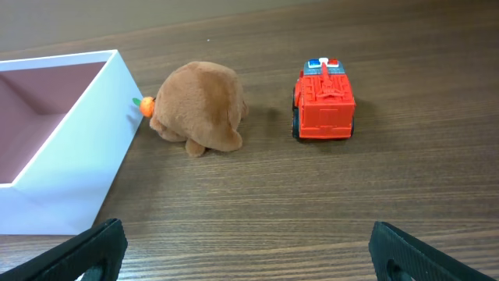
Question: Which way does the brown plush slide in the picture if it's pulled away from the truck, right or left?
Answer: left

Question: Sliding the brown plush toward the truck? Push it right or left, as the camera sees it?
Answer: right

